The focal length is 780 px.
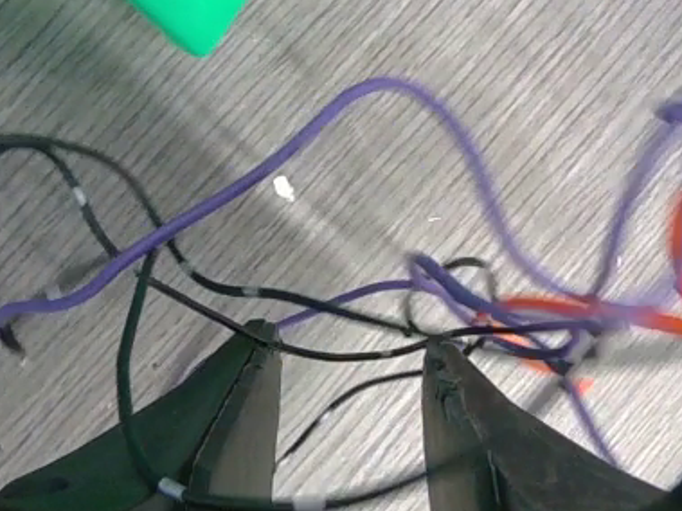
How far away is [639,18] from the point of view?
18.7 centimetres

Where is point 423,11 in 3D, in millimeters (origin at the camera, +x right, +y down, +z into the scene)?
(18, -52, 165)

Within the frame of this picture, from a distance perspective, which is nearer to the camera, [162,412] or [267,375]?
[162,412]

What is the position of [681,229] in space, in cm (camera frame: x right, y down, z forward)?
(9.4, -0.7, 21.1)

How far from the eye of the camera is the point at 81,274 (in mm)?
152

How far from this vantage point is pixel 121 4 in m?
0.142

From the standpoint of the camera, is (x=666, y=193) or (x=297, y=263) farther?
(x=666, y=193)

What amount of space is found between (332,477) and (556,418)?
6.7cm

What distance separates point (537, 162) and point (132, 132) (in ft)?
0.312

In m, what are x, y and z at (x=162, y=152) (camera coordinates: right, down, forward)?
(-0.034, -0.020, 0.152)

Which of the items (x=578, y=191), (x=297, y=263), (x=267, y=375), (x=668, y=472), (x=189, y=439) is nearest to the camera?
(x=189, y=439)

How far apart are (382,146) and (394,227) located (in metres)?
0.019

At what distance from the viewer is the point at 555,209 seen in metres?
0.192

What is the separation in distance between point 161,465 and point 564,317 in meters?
0.144

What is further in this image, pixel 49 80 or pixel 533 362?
pixel 533 362

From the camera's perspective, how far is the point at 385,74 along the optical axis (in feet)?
0.544

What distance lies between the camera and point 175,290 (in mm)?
160

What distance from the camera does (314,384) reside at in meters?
0.179

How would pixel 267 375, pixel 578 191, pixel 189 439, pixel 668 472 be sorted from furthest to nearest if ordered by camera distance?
pixel 668 472 > pixel 578 191 > pixel 267 375 > pixel 189 439

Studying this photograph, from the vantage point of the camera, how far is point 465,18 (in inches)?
6.68

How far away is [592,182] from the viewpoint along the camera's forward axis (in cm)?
19.5

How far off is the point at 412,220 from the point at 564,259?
1.82 inches

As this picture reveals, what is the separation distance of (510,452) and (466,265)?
104 millimetres
